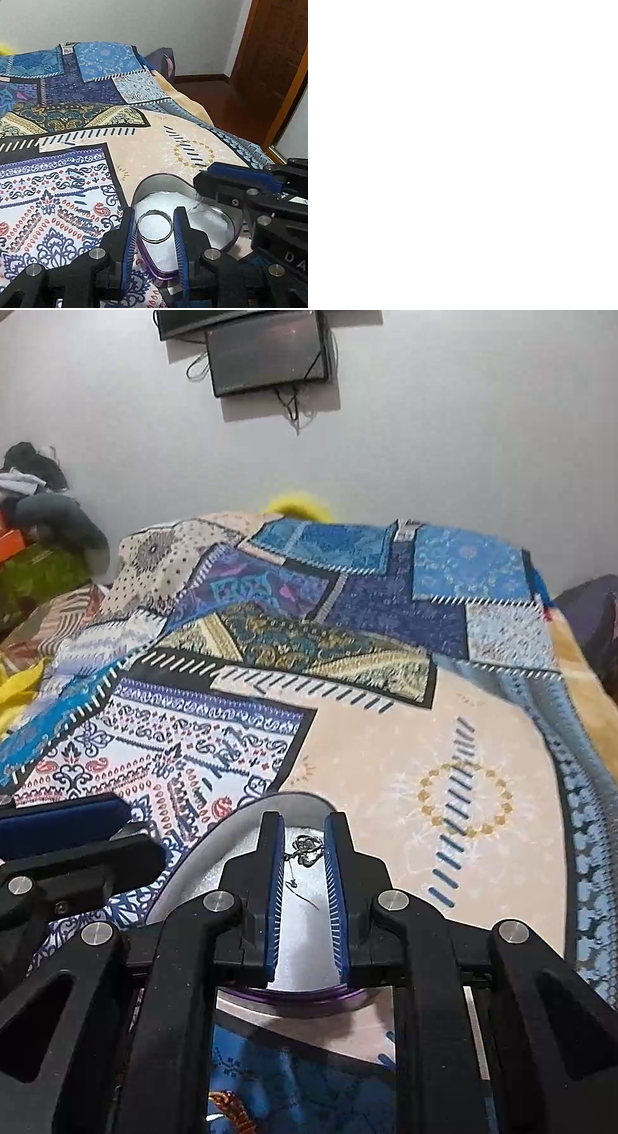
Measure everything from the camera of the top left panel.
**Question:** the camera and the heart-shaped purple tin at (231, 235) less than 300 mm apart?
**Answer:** Yep

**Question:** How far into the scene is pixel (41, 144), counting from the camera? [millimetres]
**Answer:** 238

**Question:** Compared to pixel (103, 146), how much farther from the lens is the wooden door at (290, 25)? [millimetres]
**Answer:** 967

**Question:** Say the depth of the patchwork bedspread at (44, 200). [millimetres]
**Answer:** 195

